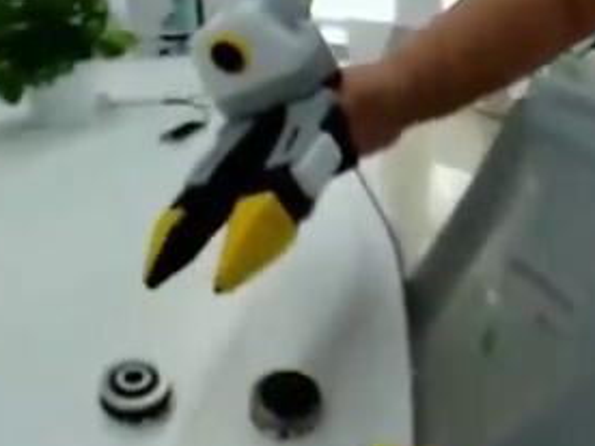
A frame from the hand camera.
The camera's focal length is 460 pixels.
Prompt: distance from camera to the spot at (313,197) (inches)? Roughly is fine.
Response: 9 in

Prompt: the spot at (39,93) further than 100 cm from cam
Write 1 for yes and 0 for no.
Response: 0

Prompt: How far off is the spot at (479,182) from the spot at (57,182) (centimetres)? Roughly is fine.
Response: 51 cm

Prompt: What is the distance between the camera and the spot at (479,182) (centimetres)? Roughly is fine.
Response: 36 cm

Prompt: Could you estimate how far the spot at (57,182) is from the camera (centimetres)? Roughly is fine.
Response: 55 cm

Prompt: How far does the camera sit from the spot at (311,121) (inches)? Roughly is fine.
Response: 10 in

